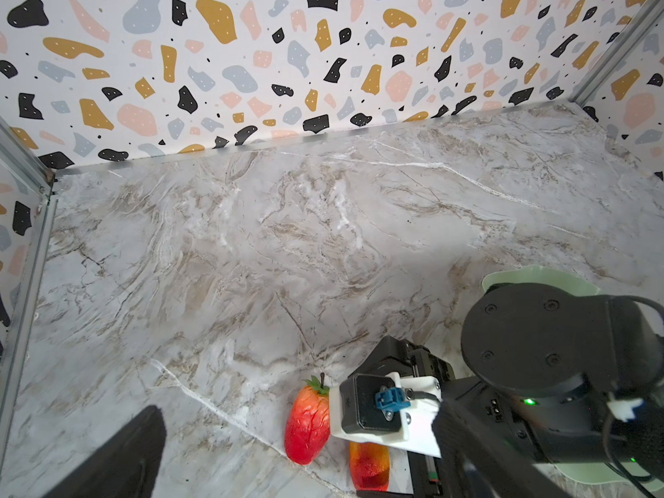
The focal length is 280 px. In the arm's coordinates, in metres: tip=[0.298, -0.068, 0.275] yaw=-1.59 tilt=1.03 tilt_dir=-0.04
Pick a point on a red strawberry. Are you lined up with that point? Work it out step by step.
Red strawberry: pixel (308, 421)
Spot straight below the gripper: (289, 442)
Gap right in the image ≈ 0.019 m
Gap up in the image ≈ 0.017 m
Image right, in the arm's axes = (cos(yaw), sin(yaw)) = (cos(-1.59), sin(-1.59)) = (-0.019, -1.000)
Image up, in the arm's axes = (-sin(yaw), cos(yaw)) = (1.000, -0.019)
Move = gap right × image right + gap up × image up = 0.019 × (-0.019, -1.000) + 0.017 × (1.000, -0.019) = (0.017, -0.019) m
Target = tip + move = (0.298, -0.068) + (0.017, -0.019) = (0.315, -0.087) m
Length of the move = √(0.017² + (-0.019)²) = 0.025 m
Lined up (within 0.02 m)? 0.025 ≥ 0.02, so no
